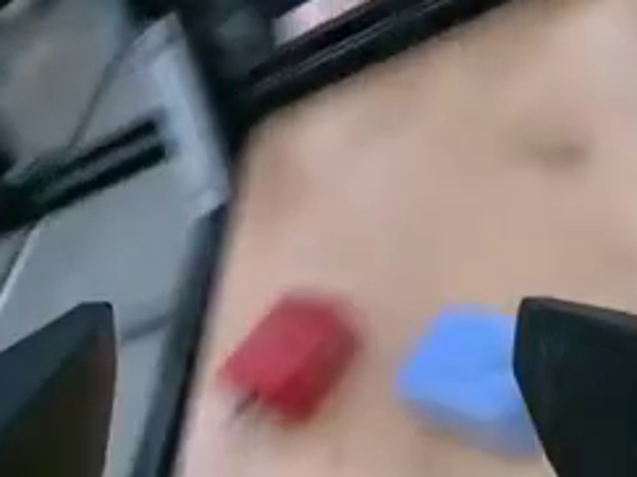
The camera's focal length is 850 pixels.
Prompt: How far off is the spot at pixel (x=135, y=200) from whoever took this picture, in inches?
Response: 27.2 in

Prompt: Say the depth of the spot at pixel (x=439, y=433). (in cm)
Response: 36.4 cm

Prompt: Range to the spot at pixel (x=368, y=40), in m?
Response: 0.646 m

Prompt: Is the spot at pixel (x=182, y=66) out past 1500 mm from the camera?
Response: no

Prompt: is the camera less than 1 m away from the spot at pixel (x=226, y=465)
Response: yes

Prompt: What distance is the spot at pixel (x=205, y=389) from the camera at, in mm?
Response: 467 mm

